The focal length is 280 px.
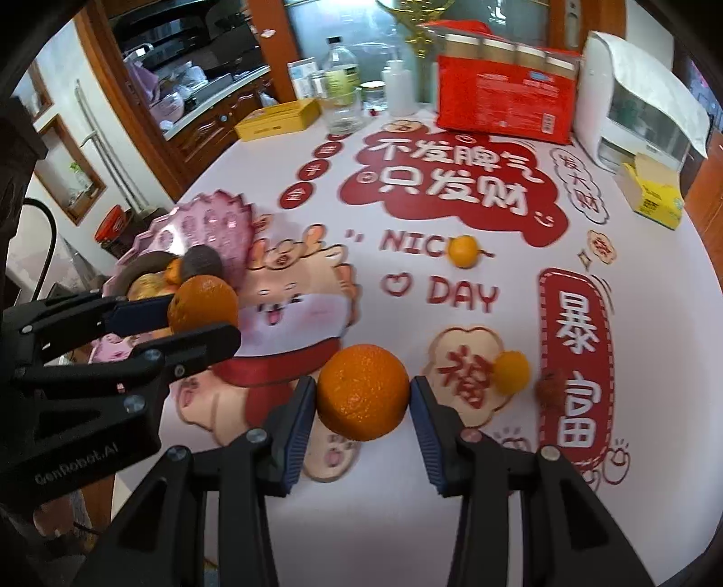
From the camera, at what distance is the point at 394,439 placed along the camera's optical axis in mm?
204

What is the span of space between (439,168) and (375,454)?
37.5cm

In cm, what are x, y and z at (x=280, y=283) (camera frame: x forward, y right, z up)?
(29.6, -9.1, 3.1)

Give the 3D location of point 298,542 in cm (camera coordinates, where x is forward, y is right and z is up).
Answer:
(16.7, -5.4, -19.6)

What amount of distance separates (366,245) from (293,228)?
0.343 feet

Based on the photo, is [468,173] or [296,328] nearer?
[296,328]

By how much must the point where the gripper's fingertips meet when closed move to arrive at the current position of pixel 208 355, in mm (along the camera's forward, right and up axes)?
(-20, -70, 17)

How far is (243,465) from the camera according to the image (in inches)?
2.48

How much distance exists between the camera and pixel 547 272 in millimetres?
252

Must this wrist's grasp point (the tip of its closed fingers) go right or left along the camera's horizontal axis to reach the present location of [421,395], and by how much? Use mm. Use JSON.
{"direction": "right", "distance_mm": 22}

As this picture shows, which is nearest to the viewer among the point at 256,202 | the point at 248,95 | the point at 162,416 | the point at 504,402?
the point at 504,402

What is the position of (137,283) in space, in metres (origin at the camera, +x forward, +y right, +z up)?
(0.257, -0.279, 0.034)

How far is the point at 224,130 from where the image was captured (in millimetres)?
1199

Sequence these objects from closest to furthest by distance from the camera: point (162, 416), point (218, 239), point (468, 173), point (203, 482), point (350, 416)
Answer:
1. point (203, 482)
2. point (350, 416)
3. point (162, 416)
4. point (218, 239)
5. point (468, 173)

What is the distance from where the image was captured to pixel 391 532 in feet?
0.543

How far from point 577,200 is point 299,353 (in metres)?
0.437

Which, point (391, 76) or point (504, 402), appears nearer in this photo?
point (504, 402)

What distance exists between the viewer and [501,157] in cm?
36.1

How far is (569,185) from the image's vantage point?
0.315 m

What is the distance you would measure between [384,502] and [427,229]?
0.279m

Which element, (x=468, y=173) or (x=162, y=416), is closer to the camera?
(x=162, y=416)

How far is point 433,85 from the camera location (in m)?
0.417

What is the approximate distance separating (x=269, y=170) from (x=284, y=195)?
4.14 inches

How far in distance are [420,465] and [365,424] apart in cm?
12.2

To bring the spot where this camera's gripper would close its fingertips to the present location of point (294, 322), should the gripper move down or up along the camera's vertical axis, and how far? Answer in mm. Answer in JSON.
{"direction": "up", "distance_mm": 25}

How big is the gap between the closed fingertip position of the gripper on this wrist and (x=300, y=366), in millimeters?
131

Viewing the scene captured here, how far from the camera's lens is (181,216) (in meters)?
0.316
